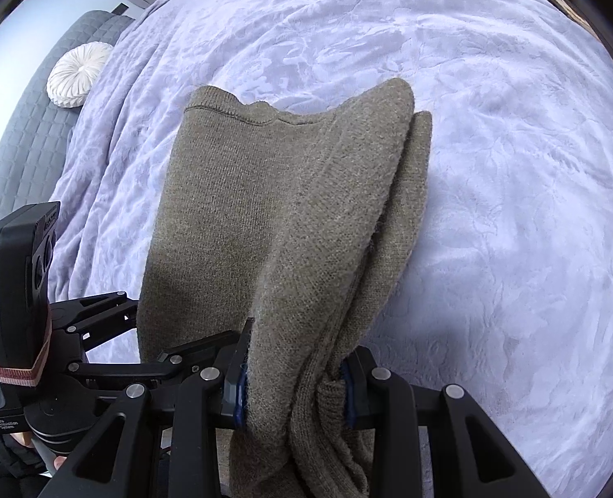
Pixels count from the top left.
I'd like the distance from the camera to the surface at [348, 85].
Around 208 mm.
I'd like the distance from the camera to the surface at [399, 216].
Around 79 mm.
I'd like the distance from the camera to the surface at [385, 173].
Around 75 mm.
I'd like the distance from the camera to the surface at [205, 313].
Around 134 mm.
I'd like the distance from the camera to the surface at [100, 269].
Around 383 mm.
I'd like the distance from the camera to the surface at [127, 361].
Around 299 mm.
